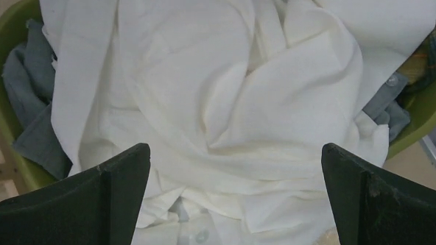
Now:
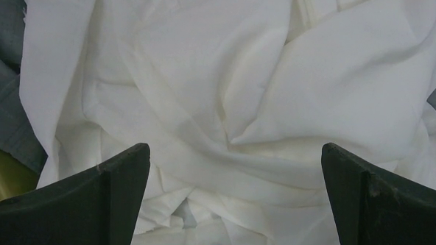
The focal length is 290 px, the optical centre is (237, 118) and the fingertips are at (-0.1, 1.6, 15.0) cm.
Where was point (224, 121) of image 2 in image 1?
[205, 132]
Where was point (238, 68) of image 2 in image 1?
[213, 93]
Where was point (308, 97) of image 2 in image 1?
[265, 111]
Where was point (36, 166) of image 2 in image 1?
[60, 176]
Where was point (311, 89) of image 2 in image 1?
[267, 105]
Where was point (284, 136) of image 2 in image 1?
[249, 140]
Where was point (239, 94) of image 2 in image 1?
[214, 112]
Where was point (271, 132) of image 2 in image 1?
[239, 137]
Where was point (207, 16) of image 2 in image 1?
[190, 56]
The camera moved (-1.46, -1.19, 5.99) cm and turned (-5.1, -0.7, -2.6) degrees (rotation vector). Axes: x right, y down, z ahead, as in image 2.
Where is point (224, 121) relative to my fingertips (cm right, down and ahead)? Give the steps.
In image 1: (205, 132)
Lens distortion: small
Corrected for the turn = (205, 132) rotated by (5.1, 0.7, 2.6) degrees = (209, 105)
Disparity in y = 105 − 121 = -16 px
Pixels from centre = 105 − 118 = -13 px
Depth = (focal length × move down − pixels from centre × move ahead) / disparity = (290 × (-1.19) − (-13) × 5.99) / (-16) = (-345.1 − (-77.87)) / (-16) = -267.23 / (-16) = 16.7 cm
Right of the camera = (x − centre x) × depth / focal length = (224 − 237) × 16.7 / 290 = -0.7 cm
Down from the camera = (y − centre y) × depth / focal length = (121 − 118) × 16.7 / 290 = 0.2 cm
From the fingertips = (right, down, depth) − fingertips = (-0.7, 0.2, 16.7) − (-0.1, 1.6, 15.0) = (-0.6, -1.4, 1.7) cm
If I closed now, would that point be between the fingertips? no
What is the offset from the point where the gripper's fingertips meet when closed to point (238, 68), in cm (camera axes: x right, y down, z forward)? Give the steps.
In image 1: (213, 93)
Lens distortion: small
Corrected for the turn = (213, 93) rotated by (5.1, 0.7, 2.6) degrees = (218, 66)
Disparity in x = 218 − 238 = -20 px
Pixels from centre = 218 − 237 = -19 px
Depth = (focal length × move right − pixels from centre × move ahead) / disparity = (290 × (-1.46) − (-19) × 5.99) / (-20) = (-423.4 − (-113.81)) / (-20) = -309.59 / (-20) = 15.5 cm
Right of the camera = (x − centre x) × depth / focal length = (238 − 237) × 15.5 / 290 = 0.1 cm
Down from the camera = (y − centre y) × depth / focal length = (68 − 118) × 15.5 / 290 = -2.7 cm
From the fingertips = (right, down, depth) − fingertips = (0.1, -2.7, 15.5) − (-0.1, 1.6, 15.0) = (0.2, -4.3, 0.5) cm
If I closed now, would that point be between the fingertips? no
